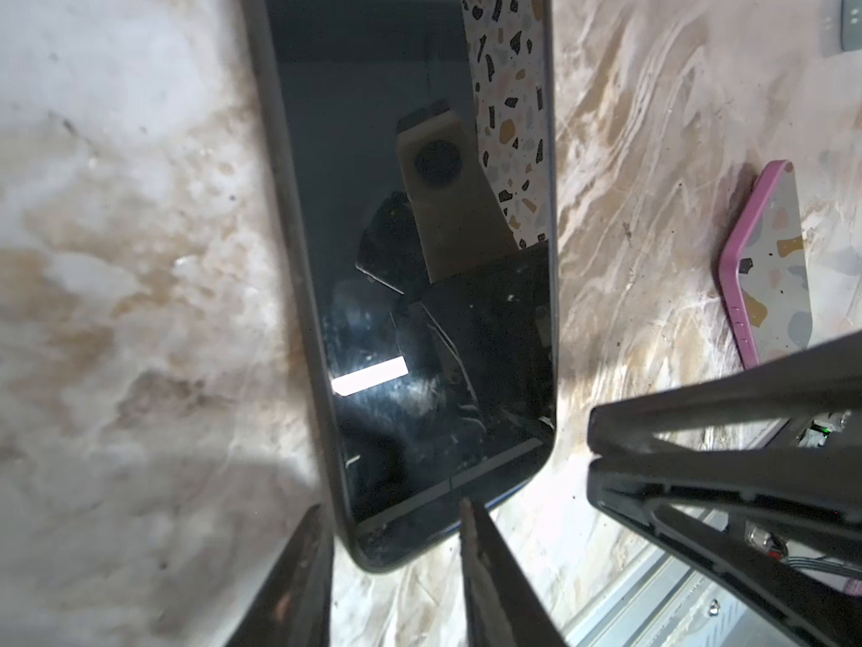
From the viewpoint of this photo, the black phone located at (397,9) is 0.096 m away.
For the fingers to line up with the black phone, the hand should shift 0.001 m right.
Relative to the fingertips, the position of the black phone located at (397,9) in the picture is higher.
